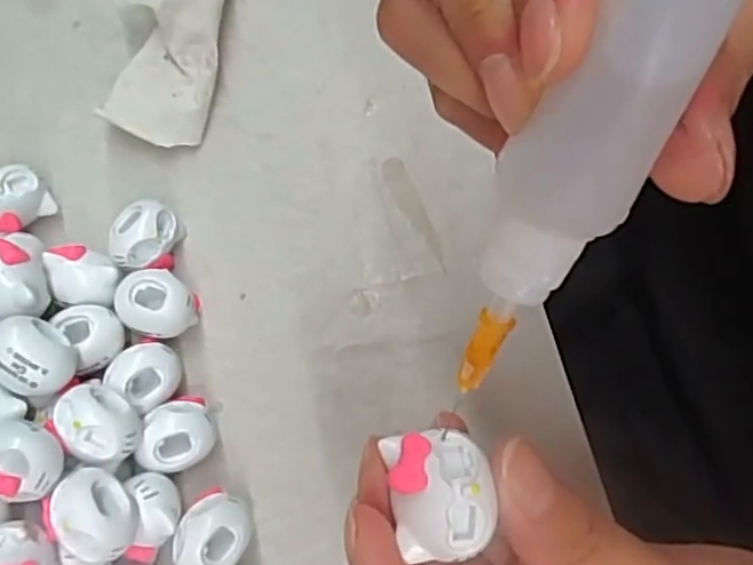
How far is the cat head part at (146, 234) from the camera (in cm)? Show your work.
Opposite edges: (108, 233), (184, 233)
Actual size ≈ 2.7 cm
Size in the image = 184 - 108 = 76 px
Focal length ≈ 730 px
Depth = focal length × actual size / size in the image = 730 × 2.7 / 76 = 25.9 cm
